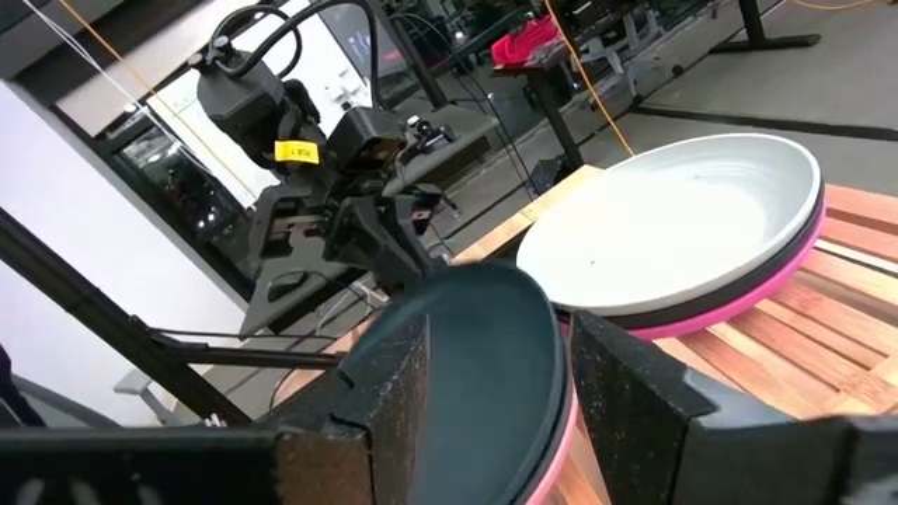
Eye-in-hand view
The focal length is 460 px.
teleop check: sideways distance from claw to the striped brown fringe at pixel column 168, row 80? no striped brown fringe visible
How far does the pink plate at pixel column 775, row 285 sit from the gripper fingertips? approx. 203 mm
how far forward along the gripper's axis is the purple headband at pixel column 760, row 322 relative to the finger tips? can't see any purple headband
